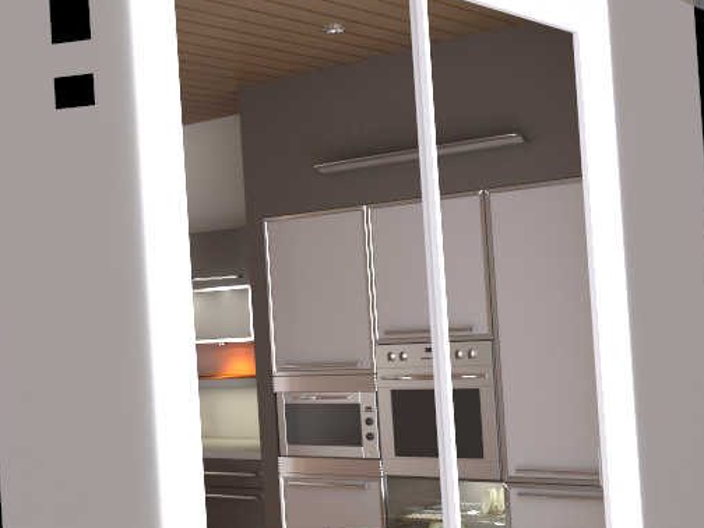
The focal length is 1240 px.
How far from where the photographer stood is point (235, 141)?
22.6 ft

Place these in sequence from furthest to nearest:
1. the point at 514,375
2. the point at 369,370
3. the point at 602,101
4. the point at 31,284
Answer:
the point at 369,370 → the point at 514,375 → the point at 602,101 → the point at 31,284

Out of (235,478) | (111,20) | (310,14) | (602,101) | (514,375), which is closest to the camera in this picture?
(111,20)

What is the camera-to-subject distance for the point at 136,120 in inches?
98.7

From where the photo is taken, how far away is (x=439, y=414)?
3506 mm

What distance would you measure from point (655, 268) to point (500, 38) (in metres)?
1.23

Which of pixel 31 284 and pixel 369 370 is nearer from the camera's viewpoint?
pixel 31 284

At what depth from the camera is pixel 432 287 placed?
11.5ft

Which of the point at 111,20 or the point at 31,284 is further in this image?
the point at 111,20

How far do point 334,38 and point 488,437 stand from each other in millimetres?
1789

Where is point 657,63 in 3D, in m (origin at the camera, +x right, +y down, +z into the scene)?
(1.13, -0.74, 4.80)

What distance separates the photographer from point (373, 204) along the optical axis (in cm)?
563

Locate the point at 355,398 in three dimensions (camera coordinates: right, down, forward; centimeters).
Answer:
(1, 62, 569)

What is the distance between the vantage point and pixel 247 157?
238 inches

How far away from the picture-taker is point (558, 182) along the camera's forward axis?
512cm

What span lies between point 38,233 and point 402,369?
11.2 ft

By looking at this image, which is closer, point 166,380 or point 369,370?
point 166,380

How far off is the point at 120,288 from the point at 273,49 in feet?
9.89

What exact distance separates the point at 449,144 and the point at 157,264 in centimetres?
288

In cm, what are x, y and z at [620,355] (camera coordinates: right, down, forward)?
(92, 32, 440)

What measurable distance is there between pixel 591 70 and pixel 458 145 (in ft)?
3.06

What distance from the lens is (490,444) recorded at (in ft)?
17.3

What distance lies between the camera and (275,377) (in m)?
5.95
